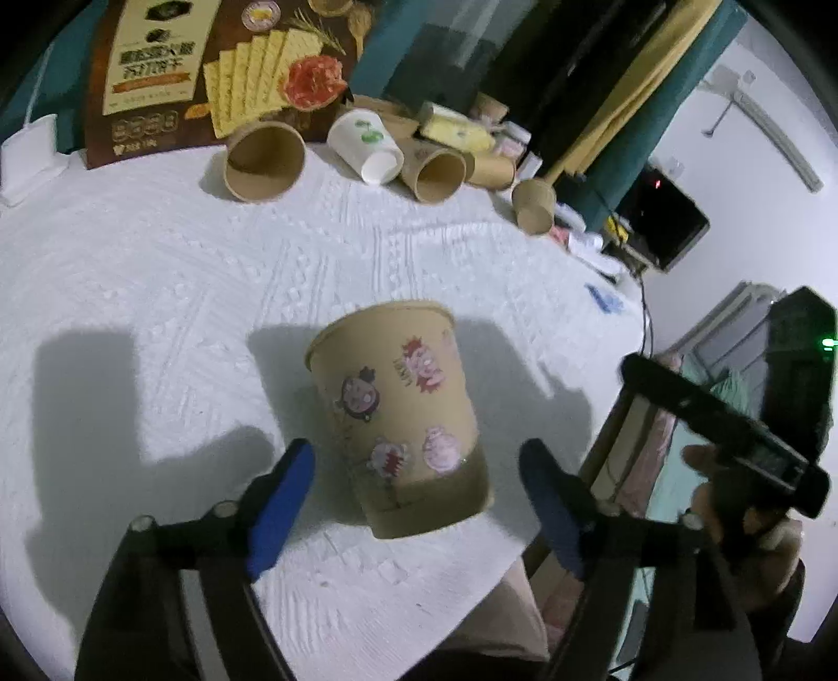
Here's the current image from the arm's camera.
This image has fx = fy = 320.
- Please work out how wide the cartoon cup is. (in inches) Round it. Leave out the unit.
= 2
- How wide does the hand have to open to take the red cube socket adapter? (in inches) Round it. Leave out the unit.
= No red cube socket adapter visible.
